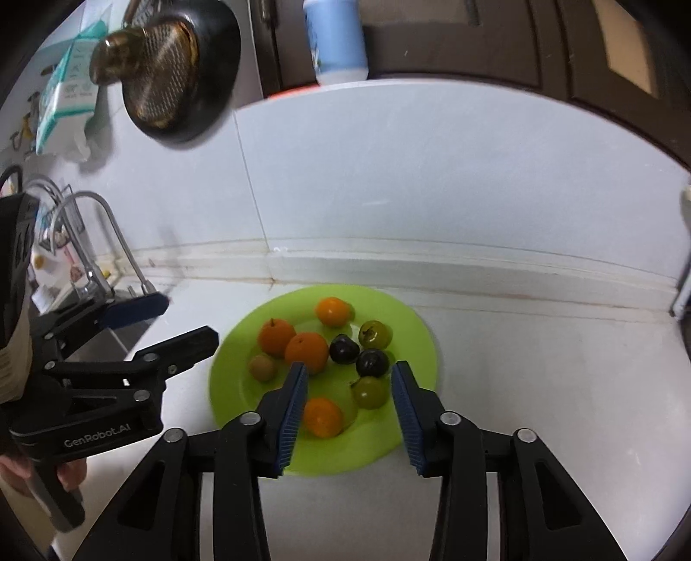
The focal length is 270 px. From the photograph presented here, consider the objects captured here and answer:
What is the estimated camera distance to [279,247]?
0.35m

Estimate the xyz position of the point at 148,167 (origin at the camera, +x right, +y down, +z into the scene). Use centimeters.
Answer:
(-32.9, -21.2, 30.4)

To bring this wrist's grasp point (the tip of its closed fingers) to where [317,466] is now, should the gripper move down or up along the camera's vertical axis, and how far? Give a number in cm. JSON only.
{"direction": "down", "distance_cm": 8.6}

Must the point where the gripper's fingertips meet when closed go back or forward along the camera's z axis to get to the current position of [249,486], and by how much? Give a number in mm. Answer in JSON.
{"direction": "back", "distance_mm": 80}

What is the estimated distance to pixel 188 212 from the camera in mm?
350

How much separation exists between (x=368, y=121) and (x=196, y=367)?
32.6 cm

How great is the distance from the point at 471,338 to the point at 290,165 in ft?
0.91

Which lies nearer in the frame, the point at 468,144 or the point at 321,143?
the point at 468,144

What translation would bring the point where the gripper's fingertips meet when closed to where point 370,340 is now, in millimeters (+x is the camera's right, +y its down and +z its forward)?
(19, 4, 114)

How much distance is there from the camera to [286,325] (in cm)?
25.3

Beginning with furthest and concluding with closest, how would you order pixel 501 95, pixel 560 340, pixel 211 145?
pixel 211 145
pixel 560 340
pixel 501 95

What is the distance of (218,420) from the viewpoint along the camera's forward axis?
0.19 meters

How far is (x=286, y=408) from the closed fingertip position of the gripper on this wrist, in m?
0.05

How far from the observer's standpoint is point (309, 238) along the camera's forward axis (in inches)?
13.22

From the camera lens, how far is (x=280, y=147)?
0.26 metres

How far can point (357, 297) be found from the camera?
0.987 feet

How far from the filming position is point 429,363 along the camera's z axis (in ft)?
0.72

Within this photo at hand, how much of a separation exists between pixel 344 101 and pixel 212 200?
23.0 centimetres

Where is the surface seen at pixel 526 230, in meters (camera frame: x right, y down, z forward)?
(0.203, -0.076, 0.250)

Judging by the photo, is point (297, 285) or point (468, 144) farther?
point (297, 285)

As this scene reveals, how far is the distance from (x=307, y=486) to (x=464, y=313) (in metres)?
0.24

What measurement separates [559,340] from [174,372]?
347 mm

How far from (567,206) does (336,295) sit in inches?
11.66

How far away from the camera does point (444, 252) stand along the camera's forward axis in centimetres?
29.7

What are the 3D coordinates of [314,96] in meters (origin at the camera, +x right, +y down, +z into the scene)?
(-0.036, -0.205, 0.215)

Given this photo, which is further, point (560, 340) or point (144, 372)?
point (560, 340)

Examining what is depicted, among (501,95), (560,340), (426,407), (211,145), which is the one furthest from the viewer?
(211,145)
